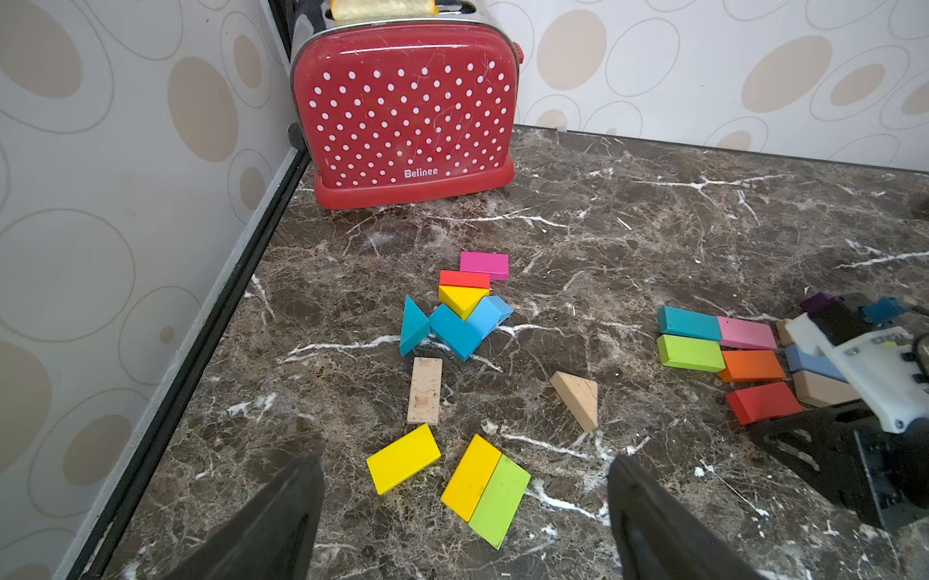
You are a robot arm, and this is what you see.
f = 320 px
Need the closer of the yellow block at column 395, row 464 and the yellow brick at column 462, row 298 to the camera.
The yellow block is nearer the lens.
